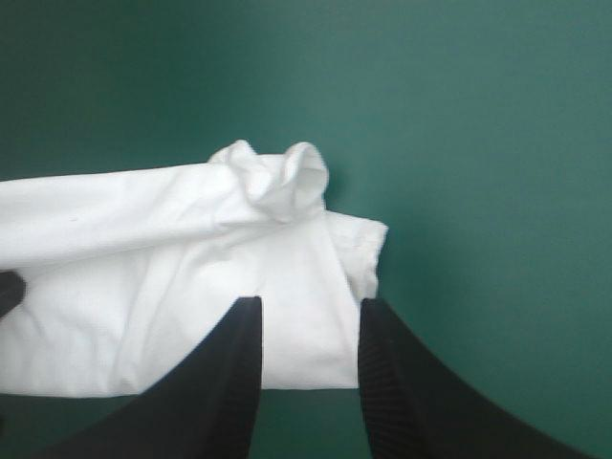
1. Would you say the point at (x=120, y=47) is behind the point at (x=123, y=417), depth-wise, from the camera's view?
yes
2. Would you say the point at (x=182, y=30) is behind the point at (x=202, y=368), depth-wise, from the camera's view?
yes
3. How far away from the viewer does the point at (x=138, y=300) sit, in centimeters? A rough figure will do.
30
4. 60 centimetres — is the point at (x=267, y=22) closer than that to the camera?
yes
